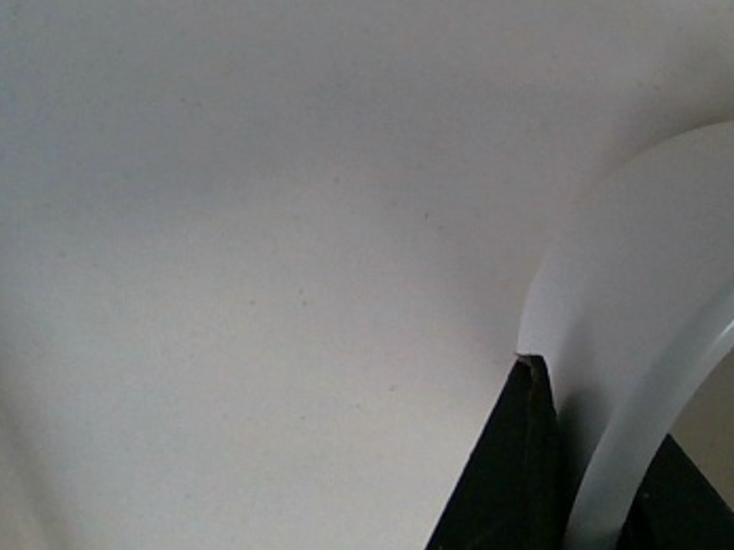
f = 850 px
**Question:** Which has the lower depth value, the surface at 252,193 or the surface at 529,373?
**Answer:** the surface at 529,373

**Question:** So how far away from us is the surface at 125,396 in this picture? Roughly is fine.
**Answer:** 17 cm

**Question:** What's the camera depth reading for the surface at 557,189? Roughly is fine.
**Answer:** 16 cm

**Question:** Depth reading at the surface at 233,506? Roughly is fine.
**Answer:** 17 cm

